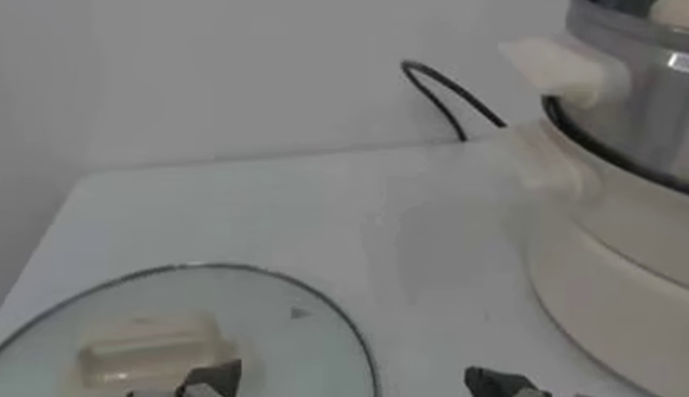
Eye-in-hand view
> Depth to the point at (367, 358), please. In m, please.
0.379 m
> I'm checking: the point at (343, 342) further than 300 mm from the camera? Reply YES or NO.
YES
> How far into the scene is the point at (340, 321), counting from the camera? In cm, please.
41.1 cm
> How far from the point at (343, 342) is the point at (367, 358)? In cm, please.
2.3 cm
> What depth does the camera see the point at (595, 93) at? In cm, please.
30.1 cm
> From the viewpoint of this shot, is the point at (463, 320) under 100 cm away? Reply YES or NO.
YES
